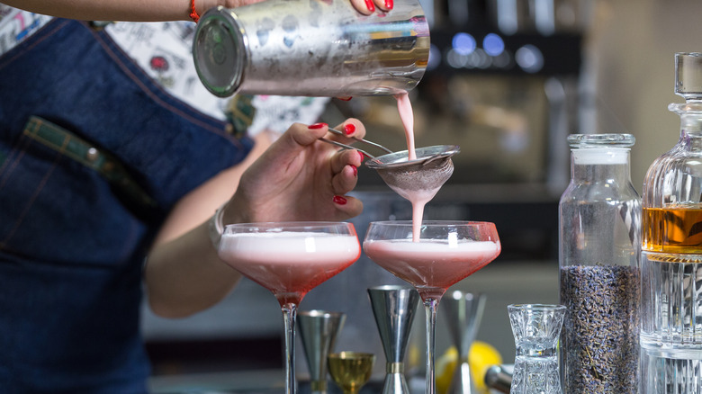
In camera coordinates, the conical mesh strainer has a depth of 94.7 centimeters.
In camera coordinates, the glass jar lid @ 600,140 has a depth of 92.6 centimeters.
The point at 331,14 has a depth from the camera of 84.9 centimeters.
